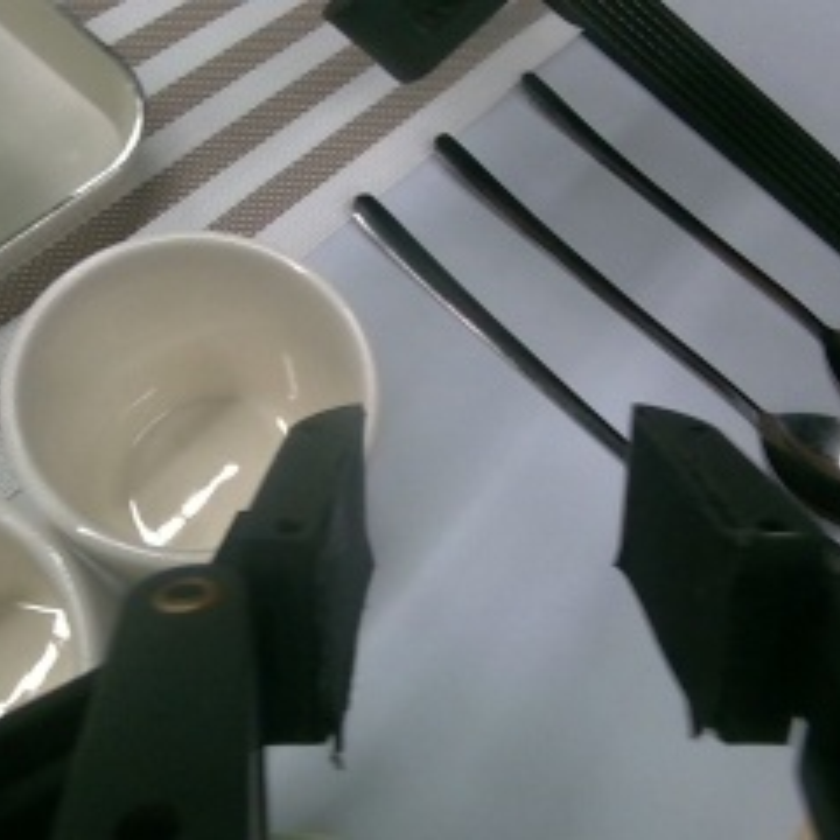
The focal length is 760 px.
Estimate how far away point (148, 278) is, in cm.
14.0
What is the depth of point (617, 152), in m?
0.26
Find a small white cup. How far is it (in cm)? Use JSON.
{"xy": [190, 341], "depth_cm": 16.5}
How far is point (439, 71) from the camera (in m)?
0.26
